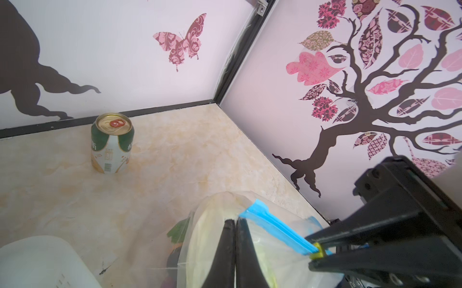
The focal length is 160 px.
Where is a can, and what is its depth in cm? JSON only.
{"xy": [113, 130], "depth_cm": 28.4}
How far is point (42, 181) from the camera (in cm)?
28.0
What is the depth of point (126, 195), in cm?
33.1
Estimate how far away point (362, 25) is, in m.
0.482
